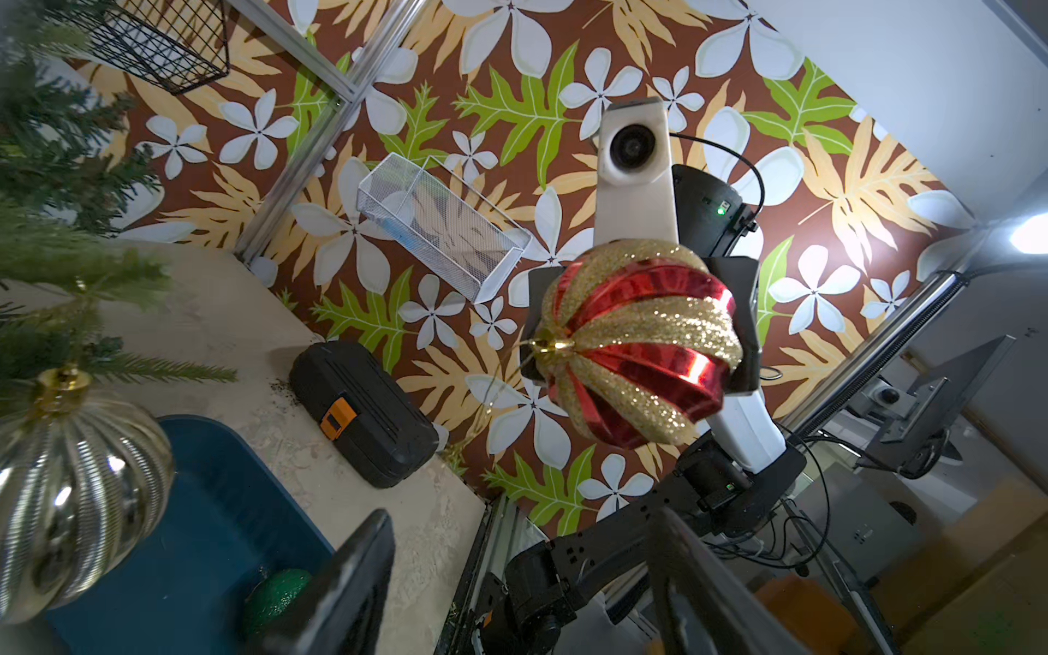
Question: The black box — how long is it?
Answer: I'd guess 24.4 cm.

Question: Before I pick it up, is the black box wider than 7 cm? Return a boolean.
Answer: True

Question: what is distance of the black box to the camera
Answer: Around 54.7 cm.

